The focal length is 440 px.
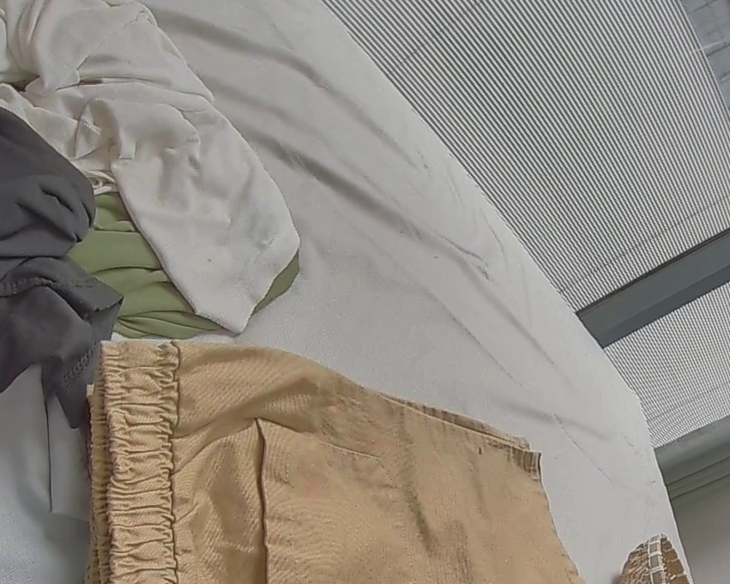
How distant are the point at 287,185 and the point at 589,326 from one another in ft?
4.09

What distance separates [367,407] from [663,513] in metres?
1.07

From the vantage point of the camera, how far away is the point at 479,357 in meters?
0.55

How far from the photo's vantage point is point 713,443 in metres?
1.34

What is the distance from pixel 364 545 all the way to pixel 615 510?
0.62m

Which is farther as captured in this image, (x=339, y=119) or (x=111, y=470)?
(x=339, y=119)

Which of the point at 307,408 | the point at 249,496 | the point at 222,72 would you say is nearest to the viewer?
the point at 249,496

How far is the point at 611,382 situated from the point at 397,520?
1.12 metres

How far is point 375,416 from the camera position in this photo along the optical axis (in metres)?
0.32

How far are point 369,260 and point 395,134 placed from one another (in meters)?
0.41

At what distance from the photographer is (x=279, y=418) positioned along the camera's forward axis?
9.37 inches

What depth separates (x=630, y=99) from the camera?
1060 millimetres

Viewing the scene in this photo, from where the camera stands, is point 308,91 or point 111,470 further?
point 308,91

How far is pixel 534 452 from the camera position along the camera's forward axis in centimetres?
47.9

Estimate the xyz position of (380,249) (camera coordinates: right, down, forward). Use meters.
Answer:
(0.017, -0.047, 0.522)

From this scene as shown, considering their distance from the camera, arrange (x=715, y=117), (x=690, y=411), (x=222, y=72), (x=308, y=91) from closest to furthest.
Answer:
(x=222, y=72), (x=308, y=91), (x=715, y=117), (x=690, y=411)

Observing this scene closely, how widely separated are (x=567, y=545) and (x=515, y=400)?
0.21 meters

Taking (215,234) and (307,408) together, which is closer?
(307,408)

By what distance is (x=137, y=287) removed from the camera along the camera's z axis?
0.27 m

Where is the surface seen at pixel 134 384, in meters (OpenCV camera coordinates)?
(-0.095, 0.032, 0.178)

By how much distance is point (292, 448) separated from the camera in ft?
0.78

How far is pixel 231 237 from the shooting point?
334 millimetres

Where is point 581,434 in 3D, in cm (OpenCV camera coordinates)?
(38.1, 24.4, 70.0)
